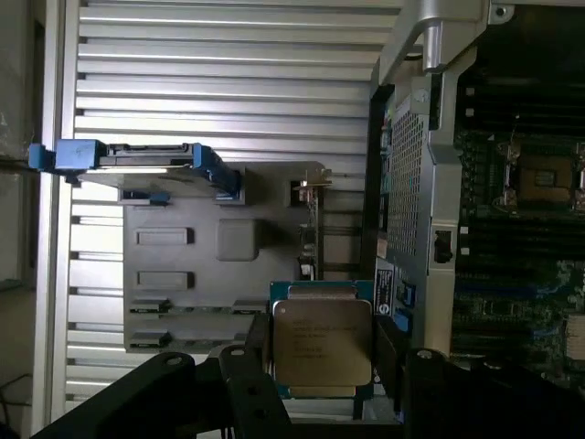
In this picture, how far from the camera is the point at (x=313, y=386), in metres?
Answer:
It's about 0.144 metres away.
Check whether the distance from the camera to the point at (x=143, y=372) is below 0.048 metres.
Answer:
no
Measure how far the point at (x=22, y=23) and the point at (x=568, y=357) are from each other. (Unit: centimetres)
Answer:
That's roughly 158.6 centimetres.
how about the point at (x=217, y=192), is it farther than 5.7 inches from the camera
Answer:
yes
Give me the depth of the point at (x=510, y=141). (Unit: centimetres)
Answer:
Estimated at 36.3 centimetres.
